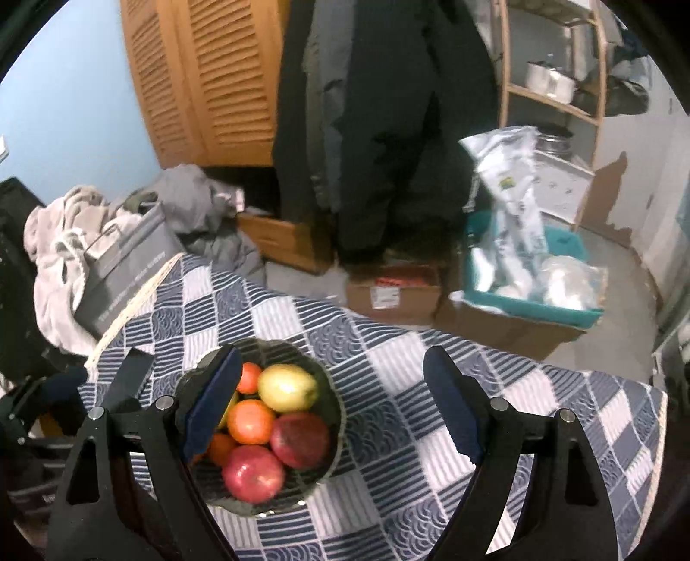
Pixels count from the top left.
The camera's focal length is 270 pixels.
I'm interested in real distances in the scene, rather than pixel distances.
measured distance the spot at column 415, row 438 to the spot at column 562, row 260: 46.0 centimeters
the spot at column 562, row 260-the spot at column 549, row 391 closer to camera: The spot at column 549, row 391
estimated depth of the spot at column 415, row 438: 25.9 centimeters
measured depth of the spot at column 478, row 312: 47.3 centimeters
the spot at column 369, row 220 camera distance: 55.4 centimeters
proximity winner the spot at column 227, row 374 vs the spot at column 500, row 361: The spot at column 227, row 374
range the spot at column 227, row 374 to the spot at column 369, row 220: 50.2 centimeters
